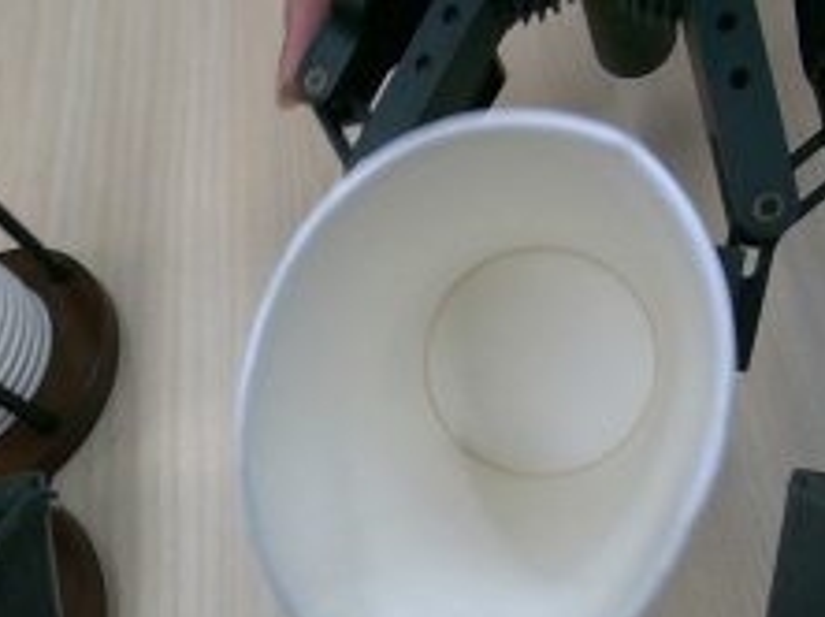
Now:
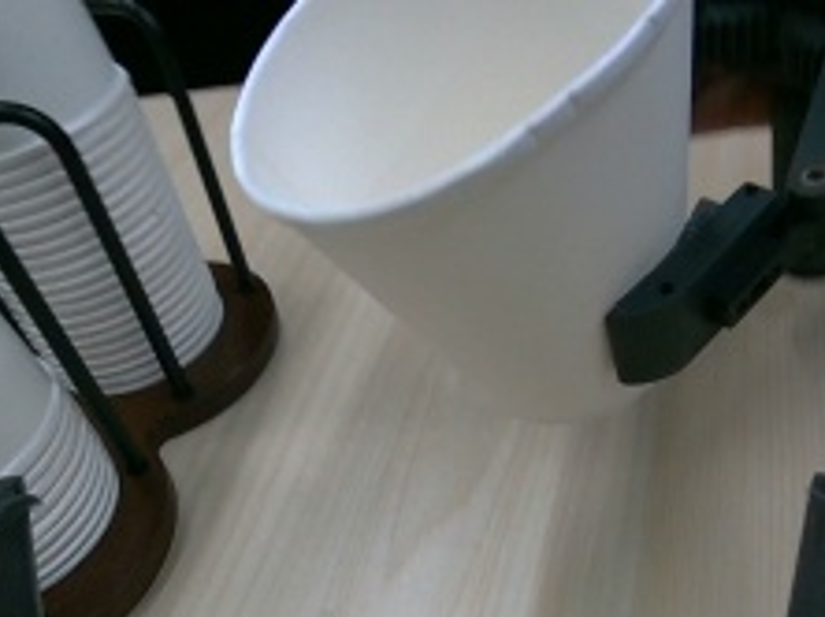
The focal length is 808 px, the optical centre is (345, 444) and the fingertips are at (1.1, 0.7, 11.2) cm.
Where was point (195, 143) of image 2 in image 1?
out of view
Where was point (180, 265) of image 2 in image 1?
out of view
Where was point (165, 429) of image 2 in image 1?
[47, 469]
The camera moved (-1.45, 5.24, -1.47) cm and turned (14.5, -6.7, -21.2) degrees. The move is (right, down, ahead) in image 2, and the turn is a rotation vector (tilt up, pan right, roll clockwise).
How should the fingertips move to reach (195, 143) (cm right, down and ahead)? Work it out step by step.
Match in image 1: out of view, so can't triangulate
Depth ≈ 29.8 cm
Right of the camera = (x - centre x) × depth / focal length = (195 - 345) × 29.8 / 808 = -5.5 cm
Down from the camera = (y - centre y) × depth / focal length = (143 - 444) × 29.8 / 808 = -11.1 cm
From the fingertips = (right, down, depth) - fingertips = (-5.5, -11.1, 29.8) - (1.1, 0.7, 11.2) = (-6.6, -11.8, 18.6) cm
Between the fingers? no
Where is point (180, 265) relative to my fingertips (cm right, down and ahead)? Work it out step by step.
Match in image 1: out of view, so can't triangulate
Depth ≈ 29.8 cm
Right of the camera = (x - centre x) × depth / focal length = (180 - 345) × 29.8 / 808 = -6.1 cm
Down from the camera = (y - centre y) × depth / focal length = (265 - 444) × 29.8 / 808 = -6.6 cm
From the fingertips = (right, down, depth) - fingertips = (-6.1, -6.6, 29.8) - (1.1, 0.7, 11.2) = (-7.2, -7.3, 18.6) cm
Between the fingers? no
